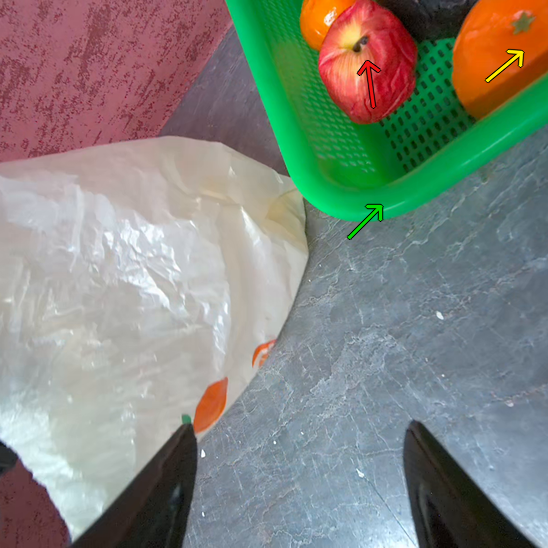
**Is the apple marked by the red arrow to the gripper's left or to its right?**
right

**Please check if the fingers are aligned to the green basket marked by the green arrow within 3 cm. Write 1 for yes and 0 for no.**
0

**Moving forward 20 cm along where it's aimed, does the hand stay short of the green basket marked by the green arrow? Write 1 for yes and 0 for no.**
0

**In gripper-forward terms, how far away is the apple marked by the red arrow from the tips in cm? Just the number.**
17.7

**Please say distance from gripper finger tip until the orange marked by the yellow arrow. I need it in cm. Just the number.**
20.8

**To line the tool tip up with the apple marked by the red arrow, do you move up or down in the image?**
up

